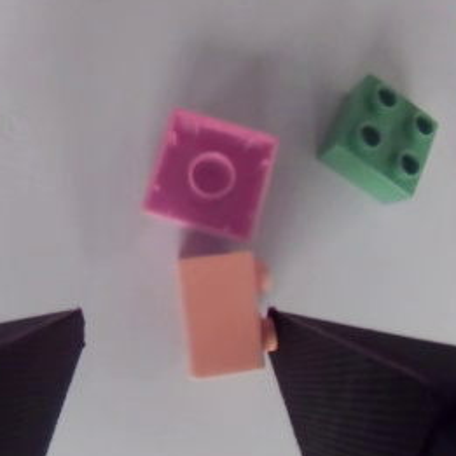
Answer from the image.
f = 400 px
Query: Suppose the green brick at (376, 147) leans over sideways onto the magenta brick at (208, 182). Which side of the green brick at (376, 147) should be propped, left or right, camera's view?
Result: left
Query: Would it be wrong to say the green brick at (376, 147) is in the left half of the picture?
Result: yes
